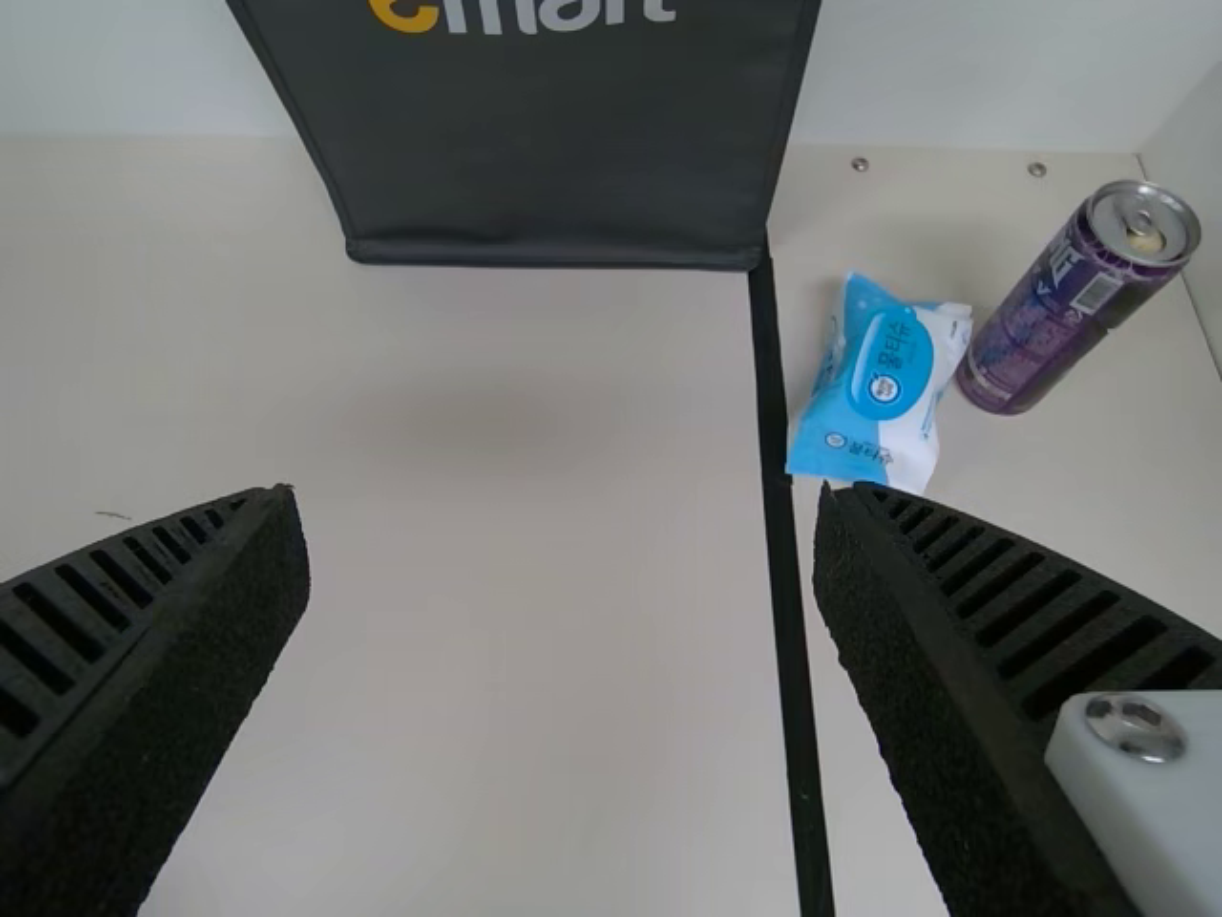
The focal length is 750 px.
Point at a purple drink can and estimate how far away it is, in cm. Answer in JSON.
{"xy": [1131, 237], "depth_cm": 36.4}
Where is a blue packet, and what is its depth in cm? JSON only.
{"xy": [867, 428], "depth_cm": 43.4}
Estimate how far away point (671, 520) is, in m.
0.457
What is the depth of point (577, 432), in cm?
48.2
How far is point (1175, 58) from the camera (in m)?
0.525
